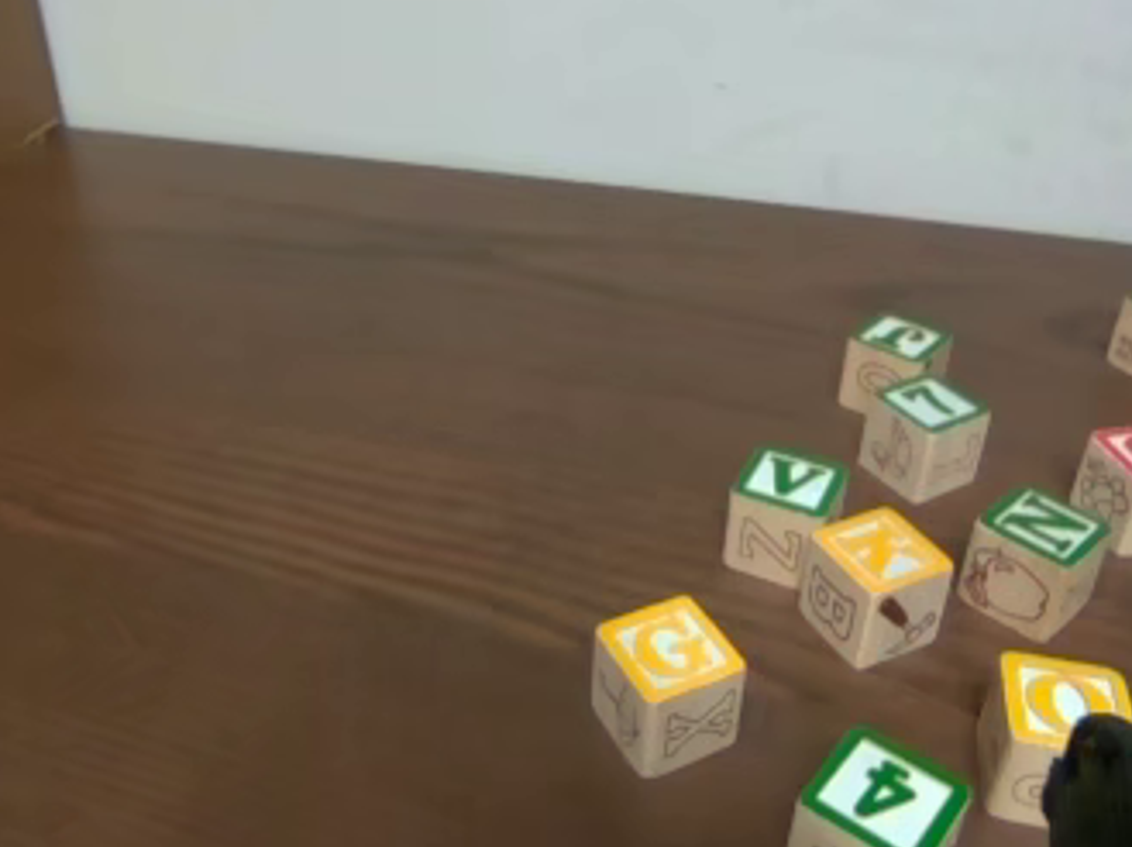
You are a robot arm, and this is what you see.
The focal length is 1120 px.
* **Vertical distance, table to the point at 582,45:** 7.6 cm.
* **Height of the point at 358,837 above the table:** 0.0 cm.
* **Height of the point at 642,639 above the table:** 3.0 cm.
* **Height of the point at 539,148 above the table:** 1.5 cm.
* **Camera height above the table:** 24.6 cm.
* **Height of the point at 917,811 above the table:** 3.0 cm.
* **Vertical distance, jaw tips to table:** 16.7 cm.
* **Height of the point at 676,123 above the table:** 3.8 cm.
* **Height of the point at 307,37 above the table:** 6.9 cm.
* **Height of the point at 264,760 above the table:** 0.0 cm.
